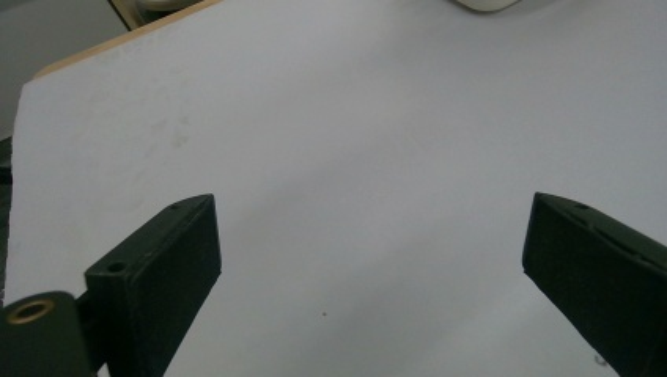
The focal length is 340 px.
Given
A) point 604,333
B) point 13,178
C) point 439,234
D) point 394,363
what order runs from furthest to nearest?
point 13,178 → point 439,234 → point 394,363 → point 604,333

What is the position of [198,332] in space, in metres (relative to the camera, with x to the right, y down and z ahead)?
(-0.065, 0.069, 0.164)

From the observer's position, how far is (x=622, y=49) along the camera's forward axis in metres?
0.229

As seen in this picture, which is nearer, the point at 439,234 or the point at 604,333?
the point at 604,333

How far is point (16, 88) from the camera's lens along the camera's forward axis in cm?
110.8

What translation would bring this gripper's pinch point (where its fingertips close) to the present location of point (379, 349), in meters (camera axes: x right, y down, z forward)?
(0.011, 0.062, 0.034)

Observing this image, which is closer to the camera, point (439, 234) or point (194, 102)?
point (439, 234)

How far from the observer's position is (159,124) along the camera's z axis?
10.21 inches

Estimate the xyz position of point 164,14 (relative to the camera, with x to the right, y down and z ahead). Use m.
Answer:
(-0.825, -0.849, 1.651)

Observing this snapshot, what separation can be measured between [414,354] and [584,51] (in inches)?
9.21

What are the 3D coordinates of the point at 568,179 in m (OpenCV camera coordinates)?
(0.125, -0.005, 0.180)

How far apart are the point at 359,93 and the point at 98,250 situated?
0.195m

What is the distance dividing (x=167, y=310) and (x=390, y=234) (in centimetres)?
12.6

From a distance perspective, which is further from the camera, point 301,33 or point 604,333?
point 301,33

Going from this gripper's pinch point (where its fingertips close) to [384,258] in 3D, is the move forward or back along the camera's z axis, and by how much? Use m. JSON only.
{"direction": "forward", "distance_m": 0.058}

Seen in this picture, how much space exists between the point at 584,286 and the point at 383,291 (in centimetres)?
9.7

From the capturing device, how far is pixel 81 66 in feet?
1.081

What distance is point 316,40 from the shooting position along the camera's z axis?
0.956ft

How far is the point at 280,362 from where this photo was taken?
0.151 m

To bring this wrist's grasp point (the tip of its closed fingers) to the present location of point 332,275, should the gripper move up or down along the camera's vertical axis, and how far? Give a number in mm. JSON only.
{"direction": "down", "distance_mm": 36}

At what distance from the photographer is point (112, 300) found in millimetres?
60

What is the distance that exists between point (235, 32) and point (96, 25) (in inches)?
44.21

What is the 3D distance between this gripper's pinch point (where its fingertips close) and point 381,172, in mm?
93

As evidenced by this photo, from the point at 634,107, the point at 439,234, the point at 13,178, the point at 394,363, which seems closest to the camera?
the point at 394,363

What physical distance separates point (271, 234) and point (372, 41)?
0.183m

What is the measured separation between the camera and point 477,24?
269mm

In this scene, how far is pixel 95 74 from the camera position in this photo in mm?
317
